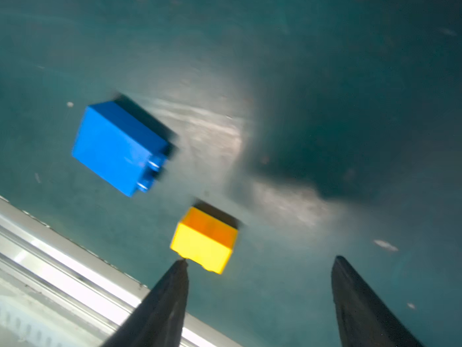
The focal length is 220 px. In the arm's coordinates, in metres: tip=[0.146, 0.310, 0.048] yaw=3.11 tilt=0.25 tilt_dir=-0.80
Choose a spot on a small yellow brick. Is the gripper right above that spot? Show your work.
Small yellow brick: at (204, 239)
Where the gripper would land: (263, 218)
Gap right in the picture ≈ -0.031 m
Gap up in the picture ≈ -0.006 m
Picture right, in the arm's axes = (cos(yaw), sin(yaw)) = (cos(3.11), sin(3.11)) = (-1.000, 0.032)
Picture up, in the arm's axes = (-sin(yaw), cos(yaw)) = (-0.032, -1.000)
Move = gap right × picture right + gap up × picture up = -0.031 × (-1.000, 0.032) + (-0.006) × (-0.032, -1.000) = (0.031, 0.005) m
Goal = tip + move = (0.146, 0.310) + (0.031, 0.005) = (0.177, 0.315) m
Distance to move = √(0.031² + 0.005²) = 0.031 m
Lined up (within 0.02 m)? 0.031 ≥ 0.02, so no
